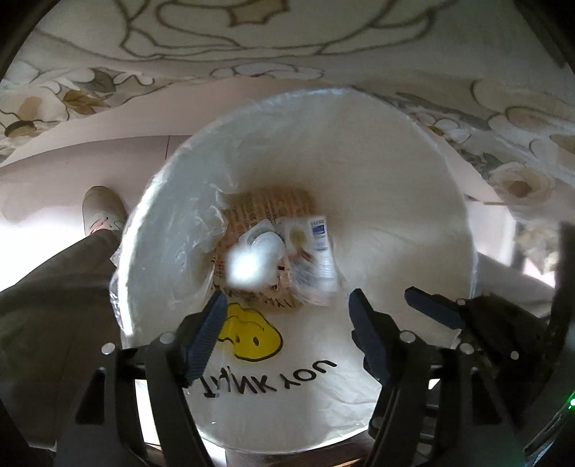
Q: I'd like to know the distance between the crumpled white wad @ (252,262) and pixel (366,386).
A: 22.3 centimeters
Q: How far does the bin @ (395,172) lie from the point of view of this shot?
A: 15.3 centimeters
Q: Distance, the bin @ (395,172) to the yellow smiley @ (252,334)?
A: 23.4 centimeters
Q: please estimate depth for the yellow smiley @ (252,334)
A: 25.0 centimeters
